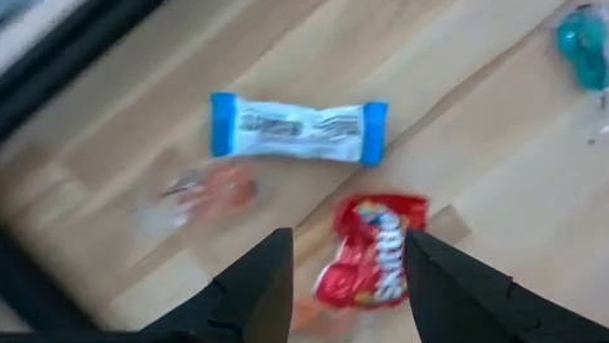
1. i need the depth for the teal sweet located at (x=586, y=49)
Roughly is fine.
approx. 9 inches
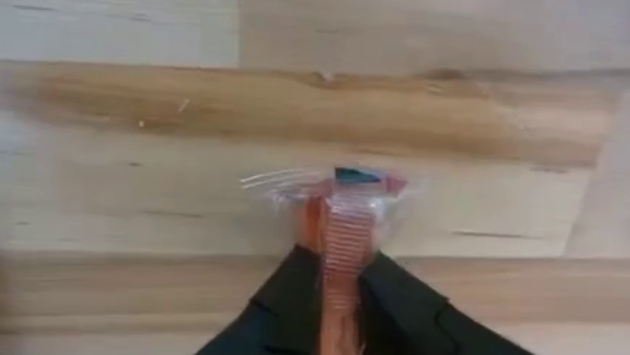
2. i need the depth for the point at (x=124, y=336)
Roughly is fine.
approx. 5 inches
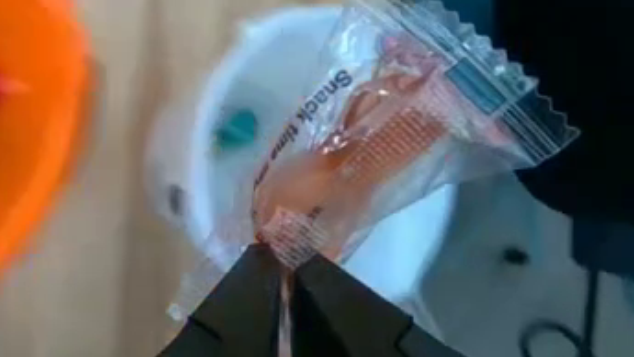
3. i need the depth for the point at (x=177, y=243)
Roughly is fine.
approx. 14 inches
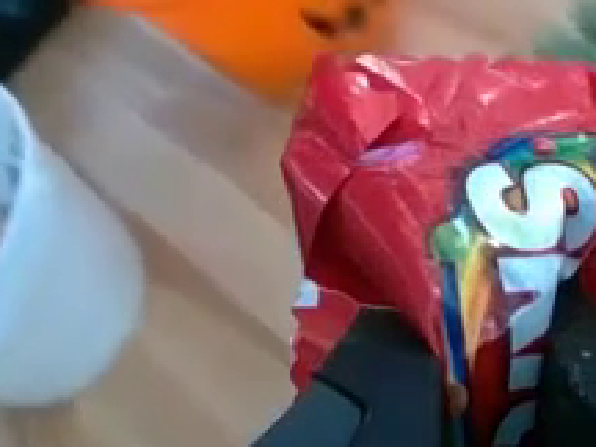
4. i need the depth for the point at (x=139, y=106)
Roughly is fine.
approx. 21 inches
